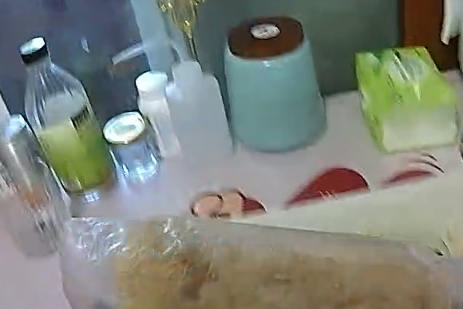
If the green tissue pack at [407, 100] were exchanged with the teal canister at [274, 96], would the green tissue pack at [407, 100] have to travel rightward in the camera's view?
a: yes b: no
b
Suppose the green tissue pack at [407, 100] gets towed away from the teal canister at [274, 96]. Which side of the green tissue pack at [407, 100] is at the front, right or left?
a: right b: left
a
